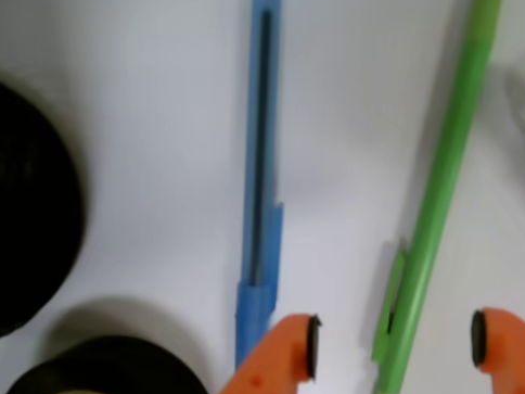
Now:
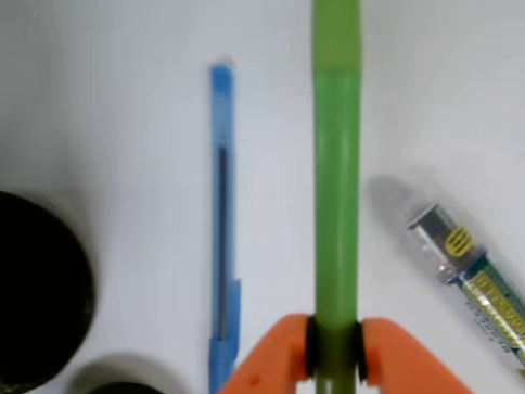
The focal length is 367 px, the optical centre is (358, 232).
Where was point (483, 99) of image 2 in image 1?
out of view
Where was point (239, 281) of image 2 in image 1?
[281, 207]
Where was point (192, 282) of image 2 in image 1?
[216, 206]
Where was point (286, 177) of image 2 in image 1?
[355, 60]
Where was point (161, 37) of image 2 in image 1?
out of view
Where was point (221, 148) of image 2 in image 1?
[265, 11]
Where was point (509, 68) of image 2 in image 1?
out of view
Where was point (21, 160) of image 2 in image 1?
out of view
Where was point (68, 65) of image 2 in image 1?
out of view
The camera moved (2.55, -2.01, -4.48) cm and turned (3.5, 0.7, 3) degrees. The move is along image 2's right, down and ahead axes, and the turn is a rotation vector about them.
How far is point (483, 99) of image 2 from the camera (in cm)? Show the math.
Same point in image 1: out of view, so can't triangulate
Depth ≈ 15.1 cm
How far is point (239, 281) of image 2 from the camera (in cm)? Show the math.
Same point in image 1: (281, 207)
Lens distortion: small
Corrected for the turn = (281, 207) rotated by (-3.5, -0.7, -3) degrees = (276, 234)
Shift in y = 234 - 281 = -47 px
Pixels from centre = 234 - 232 = 2 px
Depth = (focal length · move down - pixels from centre · move ahead) / shift = (367 · (-2.01) - 2 · (-4.48)) / (-47) = (-737.67 - (-8.96)) / (-47) = -728.71 / (-47) = 15.5 cm
